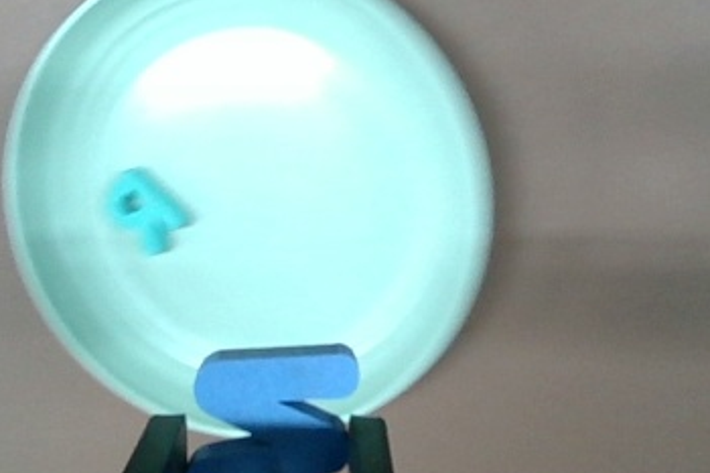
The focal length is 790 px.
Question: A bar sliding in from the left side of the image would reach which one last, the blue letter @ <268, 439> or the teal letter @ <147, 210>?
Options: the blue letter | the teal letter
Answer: the blue letter

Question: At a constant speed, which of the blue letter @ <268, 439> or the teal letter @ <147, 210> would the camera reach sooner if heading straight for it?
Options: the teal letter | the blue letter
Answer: the blue letter

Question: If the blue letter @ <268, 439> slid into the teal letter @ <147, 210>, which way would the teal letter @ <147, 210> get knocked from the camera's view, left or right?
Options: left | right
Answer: left

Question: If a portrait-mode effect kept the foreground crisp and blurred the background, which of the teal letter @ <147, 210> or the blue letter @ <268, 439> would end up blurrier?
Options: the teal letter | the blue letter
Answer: the teal letter

